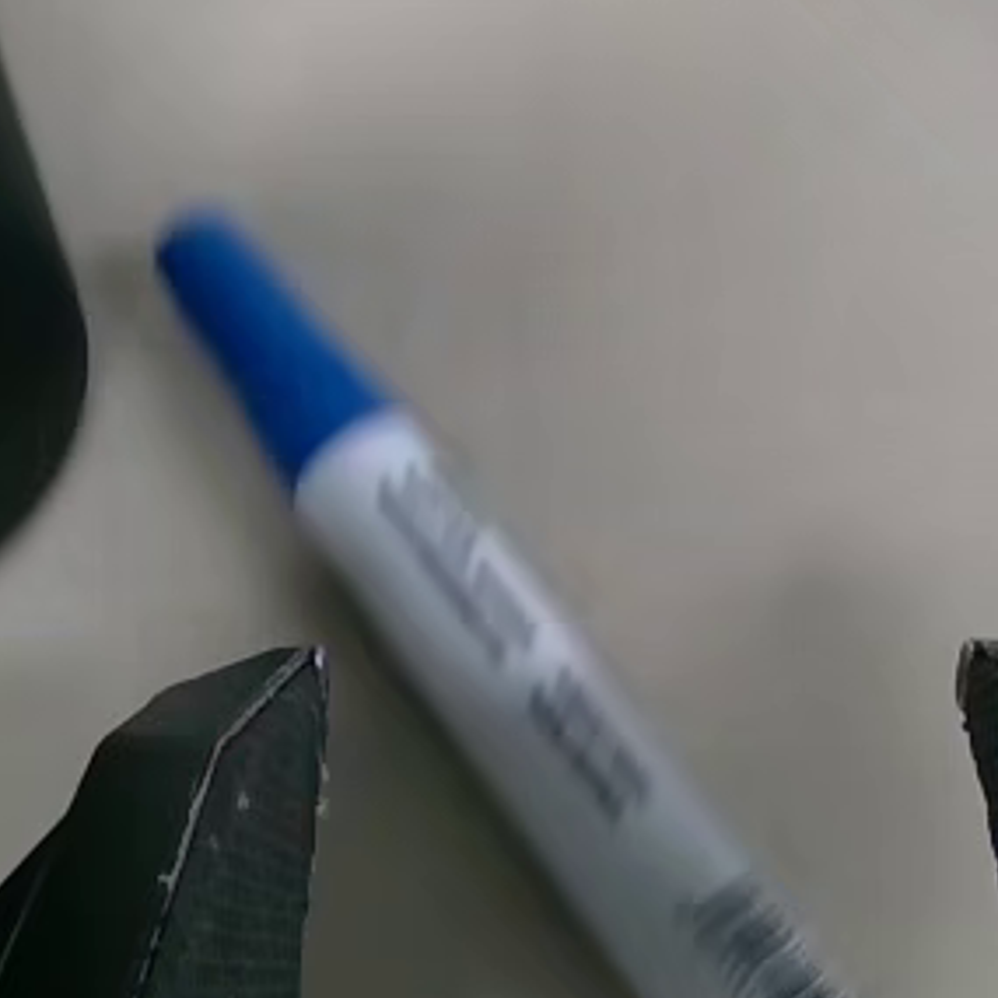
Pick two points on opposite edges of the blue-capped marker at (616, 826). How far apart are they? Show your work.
True size: about 1.3 cm
Opposite edges: (551, 874), (684, 777)
Apparent size = sqrt((684 - 551)^2 + (874 - 777)^2) = 165 px
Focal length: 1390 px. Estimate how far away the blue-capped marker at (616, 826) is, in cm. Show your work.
Depth = focal length * true size / apparent size = 1390 * 1.3 / 165 = 11.0 cm
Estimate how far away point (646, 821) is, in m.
0.11
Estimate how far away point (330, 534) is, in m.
0.12
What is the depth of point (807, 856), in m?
0.11
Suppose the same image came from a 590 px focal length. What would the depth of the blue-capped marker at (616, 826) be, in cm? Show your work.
Depth = focal length * true size / apparent size = 590 * 1.3 / 165 = 4.6 cm
